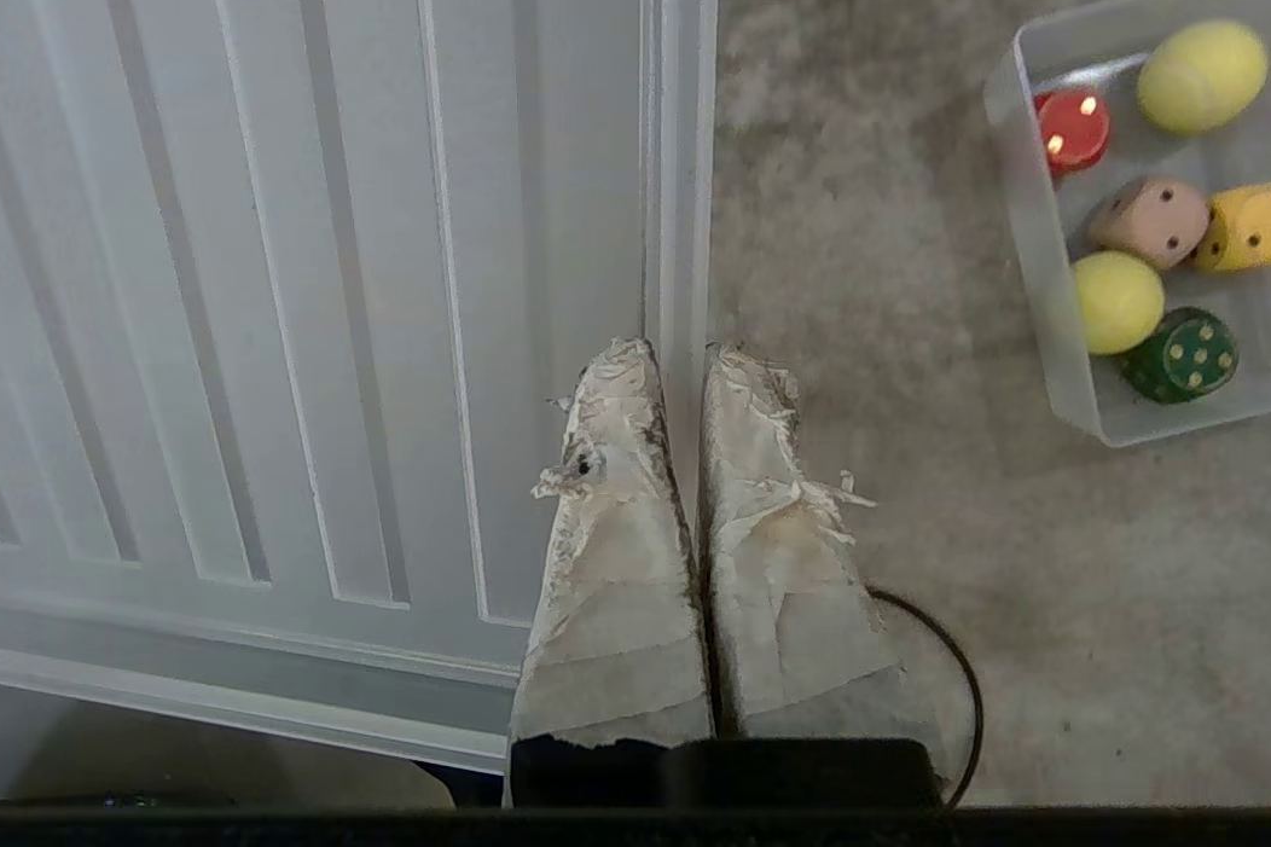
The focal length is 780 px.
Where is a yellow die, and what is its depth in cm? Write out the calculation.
Pixel: (1260, 214)
Endpoints: (1242, 188), (1253, 266)
Size in the image = √((1253 − 1242)² + (266 − 188)²) = 79 px
Physical size ≈ 4.9 cm
Depth = focal length × physical size / size in the image = 780 × 4.9 / 79 = 48.4 cm
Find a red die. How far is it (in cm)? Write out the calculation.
Pixel: (1072, 111)
Endpoints: (1066, 89), (1086, 169)
Size in the image = √((1086 − 1066)² + (169 − 89)²) = 82 px
Physical size ≈ 5.1 cm
Depth = focal length × physical size / size in the image = 780 × 5.1 / 82 = 48.5 cm
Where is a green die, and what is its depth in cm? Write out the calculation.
Pixel: (1179, 365)
Endpoints: (1156, 330), (1211, 392)
Size in the image = √((1211 − 1156)² + (392 − 330)²) = 83 px
Physical size ≈ 5.2 cm
Depth = focal length × physical size / size in the image = 780 × 5.2 / 83 = 48.9 cm
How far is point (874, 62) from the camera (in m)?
0.541
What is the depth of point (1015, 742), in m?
0.574
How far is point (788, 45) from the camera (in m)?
0.545
